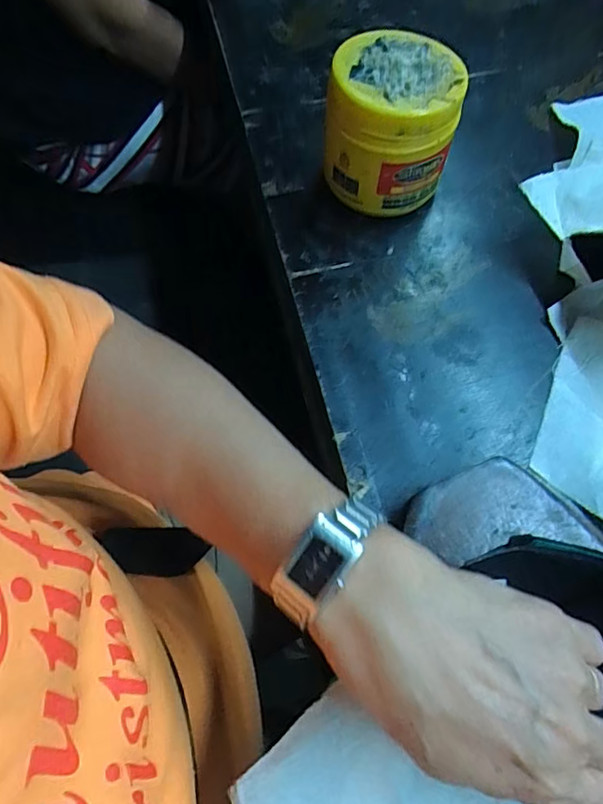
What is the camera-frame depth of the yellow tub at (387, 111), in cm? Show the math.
Opposite edges: (393, 29), (393, 217)
Real span parallel to the image plane ≈ 13.8 cm
Apparent span = 217 − 29 = 188 px
Focal length ≈ 510 px
Distance from the camera = focal length × real span ÷ apparent span = 510 × 13.8 ÷ 188 = 37.4 cm
